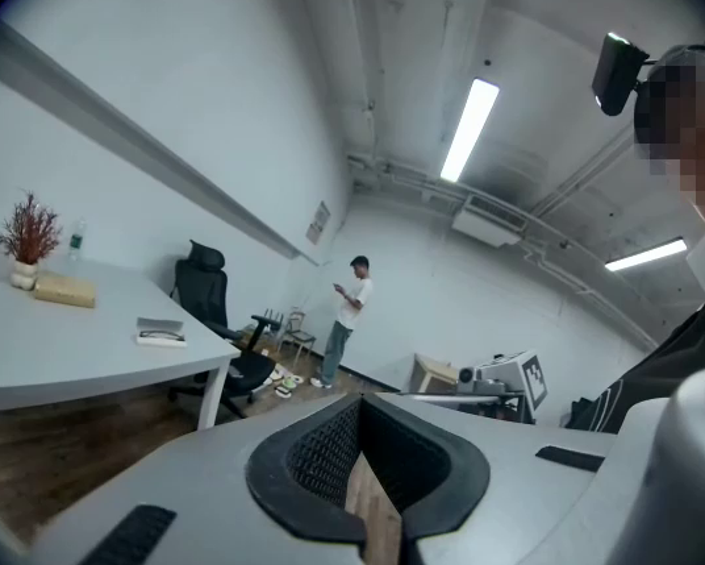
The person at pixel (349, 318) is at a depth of 2.39m.
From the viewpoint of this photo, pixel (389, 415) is 0.08m away.
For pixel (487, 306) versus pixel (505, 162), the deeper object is pixel (487, 306).
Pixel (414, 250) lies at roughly 3.18m from the camera.
